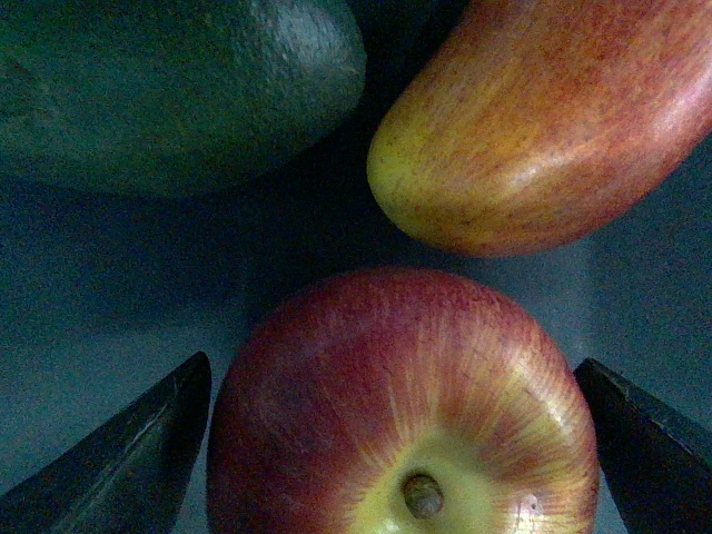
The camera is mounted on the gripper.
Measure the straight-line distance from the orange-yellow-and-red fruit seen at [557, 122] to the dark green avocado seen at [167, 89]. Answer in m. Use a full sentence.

Measured in 3D, the distance from the orange-yellow-and-red fruit seen at [557, 122] to the dark green avocado seen at [167, 89] is 0.072 m.

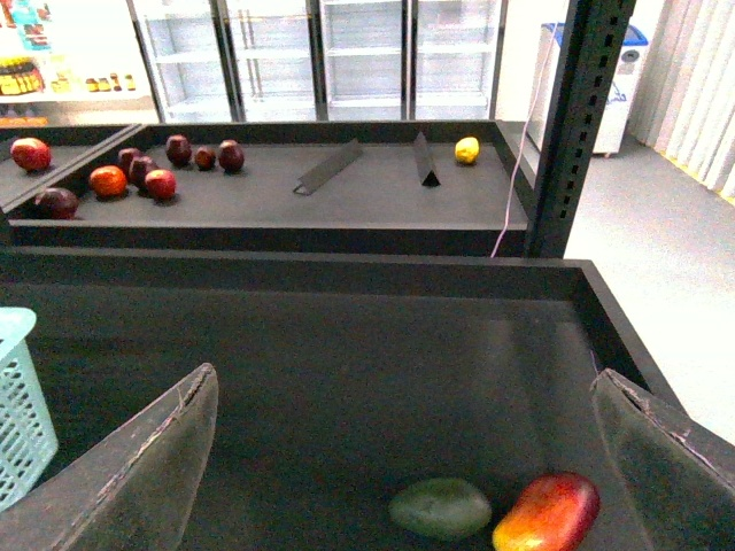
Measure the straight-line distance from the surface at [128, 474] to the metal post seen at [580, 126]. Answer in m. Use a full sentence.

Measured in 3D, the distance from the surface at [128, 474] to the metal post seen at [580, 126] is 0.730 m.

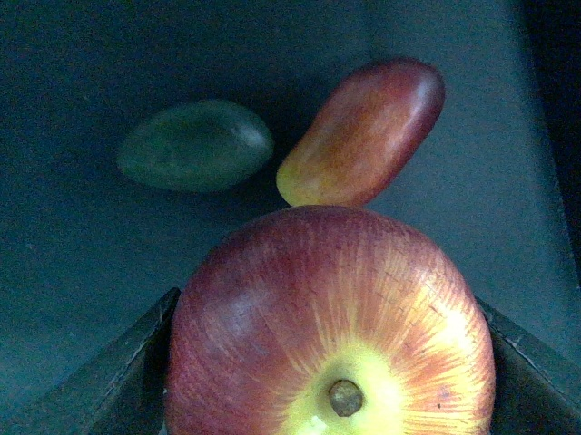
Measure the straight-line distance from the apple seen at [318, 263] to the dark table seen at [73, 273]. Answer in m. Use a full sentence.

Measured in 3D, the distance from the apple seen at [318, 263] to the dark table seen at [73, 273] is 0.237 m.

